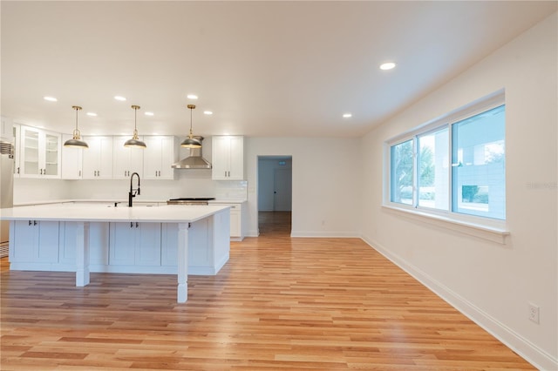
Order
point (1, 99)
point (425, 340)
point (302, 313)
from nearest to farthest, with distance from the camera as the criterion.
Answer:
point (425, 340) < point (302, 313) < point (1, 99)

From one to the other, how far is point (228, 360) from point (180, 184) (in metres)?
5.18

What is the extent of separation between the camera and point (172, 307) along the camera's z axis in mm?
2648

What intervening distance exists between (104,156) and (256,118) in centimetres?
400

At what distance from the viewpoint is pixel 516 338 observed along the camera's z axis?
1.98 meters

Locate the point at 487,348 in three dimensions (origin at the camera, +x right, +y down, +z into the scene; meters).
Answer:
(1.57, 1.23, 2.01)

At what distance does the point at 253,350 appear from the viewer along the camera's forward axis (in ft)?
6.46

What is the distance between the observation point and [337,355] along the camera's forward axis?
6.27ft

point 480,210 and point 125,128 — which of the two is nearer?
point 480,210

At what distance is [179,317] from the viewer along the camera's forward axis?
2449 mm

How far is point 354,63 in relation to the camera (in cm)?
247

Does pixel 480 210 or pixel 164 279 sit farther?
pixel 164 279

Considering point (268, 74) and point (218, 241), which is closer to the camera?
point (268, 74)

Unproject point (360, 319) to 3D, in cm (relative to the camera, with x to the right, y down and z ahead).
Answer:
(74, 122, 244)

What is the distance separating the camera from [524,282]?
1.94 meters

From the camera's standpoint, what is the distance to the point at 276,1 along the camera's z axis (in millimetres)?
1647

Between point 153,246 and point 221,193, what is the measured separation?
2886 mm

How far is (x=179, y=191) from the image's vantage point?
6.45 m

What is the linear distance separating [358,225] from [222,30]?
5384 millimetres

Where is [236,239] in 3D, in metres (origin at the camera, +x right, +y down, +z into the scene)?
(-0.93, 1.20, 5.85)

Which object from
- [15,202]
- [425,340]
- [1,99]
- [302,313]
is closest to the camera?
[425,340]

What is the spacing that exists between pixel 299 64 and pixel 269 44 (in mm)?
443

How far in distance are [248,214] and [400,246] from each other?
3.47 m
